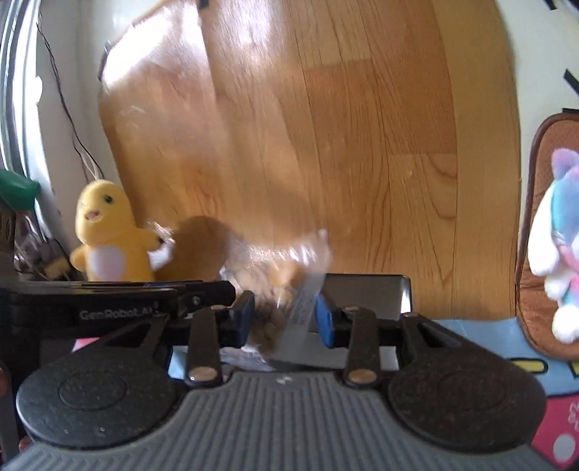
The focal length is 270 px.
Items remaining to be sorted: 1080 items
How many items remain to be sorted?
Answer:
There are 1080 items remaining to be sorted.
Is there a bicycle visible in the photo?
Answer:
No, there is no bicycle visible in the photo.
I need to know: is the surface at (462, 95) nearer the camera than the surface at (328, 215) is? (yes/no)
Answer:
yes
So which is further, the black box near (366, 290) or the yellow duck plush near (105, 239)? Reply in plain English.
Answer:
The yellow duck plush is the more distant one.
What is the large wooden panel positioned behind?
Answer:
The large wooden panel stands behind the open box.
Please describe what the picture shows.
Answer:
The picture shows a black gripper in the foreground with a blurred, shiny packet between its fingers, in front of an open box, a wooden panel and plush toys on either side.
